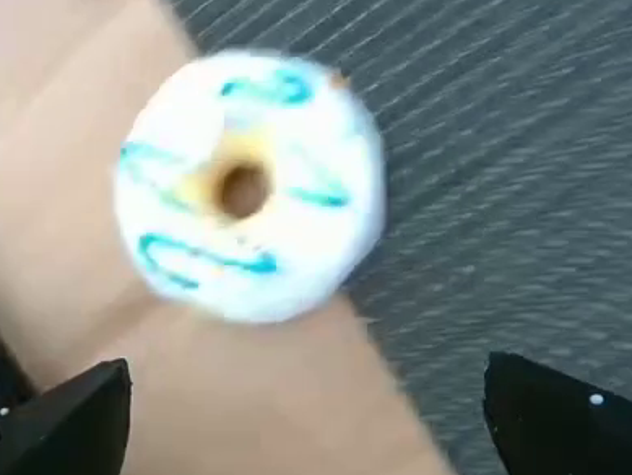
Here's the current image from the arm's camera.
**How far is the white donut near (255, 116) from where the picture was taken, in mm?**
156 mm.

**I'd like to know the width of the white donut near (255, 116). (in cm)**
Roughly 8.4 cm.

